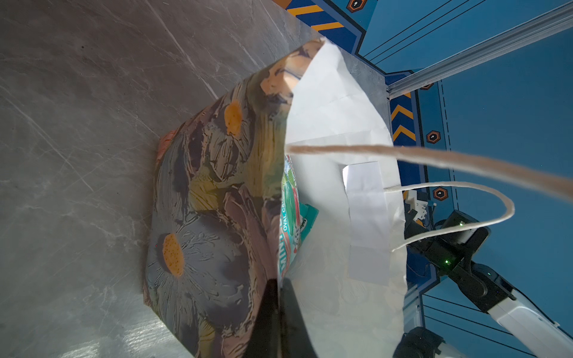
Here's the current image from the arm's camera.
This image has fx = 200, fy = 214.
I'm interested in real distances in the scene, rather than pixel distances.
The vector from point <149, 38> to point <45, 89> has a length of 14.4 centimetres.
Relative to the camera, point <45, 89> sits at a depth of 23.4 centimetres.
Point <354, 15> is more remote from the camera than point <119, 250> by 25.5 centimetres.
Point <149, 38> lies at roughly 30.4 centimetres from the camera.
